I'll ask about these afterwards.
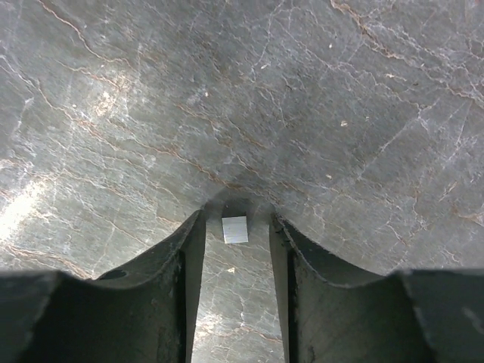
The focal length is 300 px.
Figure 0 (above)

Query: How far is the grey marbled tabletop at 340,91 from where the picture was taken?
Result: 13.1 cm
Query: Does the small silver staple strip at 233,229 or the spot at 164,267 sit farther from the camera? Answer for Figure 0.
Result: The small silver staple strip at 233,229
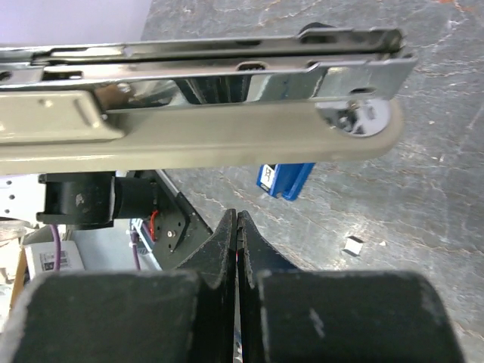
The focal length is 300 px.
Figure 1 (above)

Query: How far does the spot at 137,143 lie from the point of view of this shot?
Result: 11.0 cm
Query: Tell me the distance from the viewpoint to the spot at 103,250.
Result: 61.5 cm
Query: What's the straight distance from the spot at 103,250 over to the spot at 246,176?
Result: 42.9 cm
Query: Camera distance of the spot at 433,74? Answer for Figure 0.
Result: 12.8 cm
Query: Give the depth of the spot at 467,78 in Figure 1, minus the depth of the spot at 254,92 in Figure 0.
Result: 6.7 cm
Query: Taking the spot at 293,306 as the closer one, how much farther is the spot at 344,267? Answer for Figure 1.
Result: 22.0 cm
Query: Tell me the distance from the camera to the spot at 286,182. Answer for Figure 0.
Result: 14.6 cm
